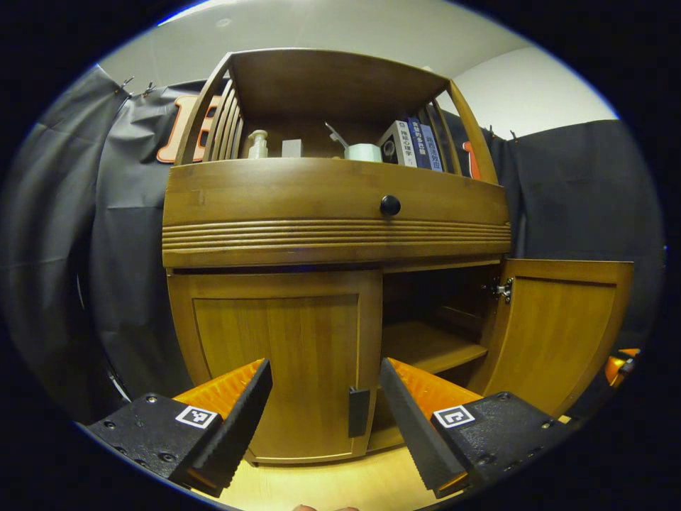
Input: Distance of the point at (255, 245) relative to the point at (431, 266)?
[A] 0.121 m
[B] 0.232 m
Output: B
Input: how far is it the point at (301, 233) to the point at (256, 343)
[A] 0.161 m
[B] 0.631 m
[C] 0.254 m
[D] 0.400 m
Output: A
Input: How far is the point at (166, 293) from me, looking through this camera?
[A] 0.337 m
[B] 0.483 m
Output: B
